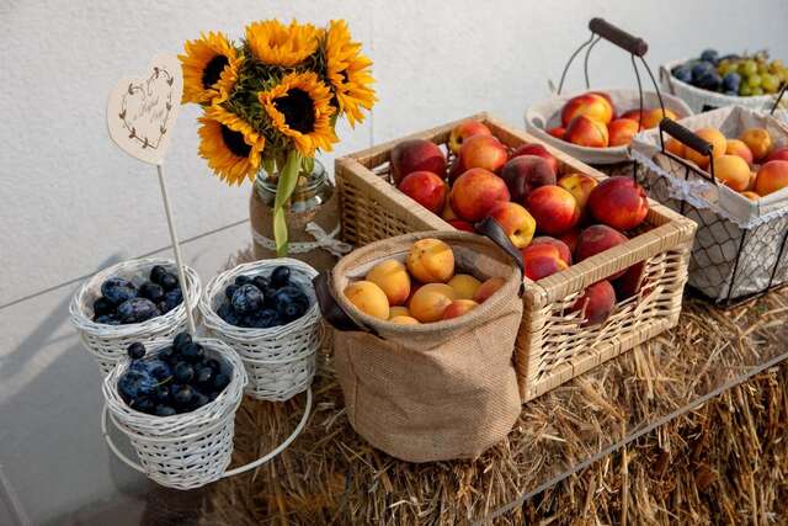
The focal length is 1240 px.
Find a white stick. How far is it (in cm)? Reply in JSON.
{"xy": [176, 251], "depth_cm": 137.8}
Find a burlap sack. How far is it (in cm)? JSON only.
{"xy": [432, 360], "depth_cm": 130.7}
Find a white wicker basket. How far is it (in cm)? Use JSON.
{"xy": [621, 102], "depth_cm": 193.2}
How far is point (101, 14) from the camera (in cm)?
191.8
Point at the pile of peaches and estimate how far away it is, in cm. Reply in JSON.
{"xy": [526, 205], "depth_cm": 156.4}
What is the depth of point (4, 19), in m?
1.82
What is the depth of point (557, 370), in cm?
151.2
